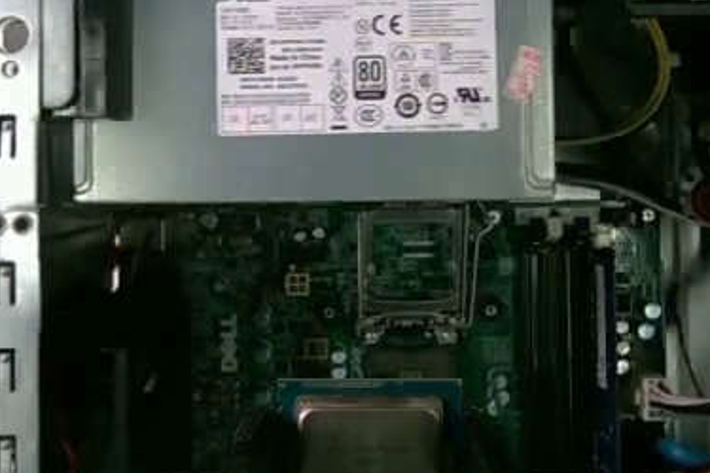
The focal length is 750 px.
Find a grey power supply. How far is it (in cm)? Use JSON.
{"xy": [311, 59], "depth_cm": 20.8}
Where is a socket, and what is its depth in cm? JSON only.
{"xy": [408, 267], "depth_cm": 34.7}
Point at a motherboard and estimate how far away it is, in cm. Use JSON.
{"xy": [235, 307], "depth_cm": 34.6}
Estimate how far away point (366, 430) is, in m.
0.147
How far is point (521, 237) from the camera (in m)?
0.347
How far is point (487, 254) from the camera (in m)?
0.346
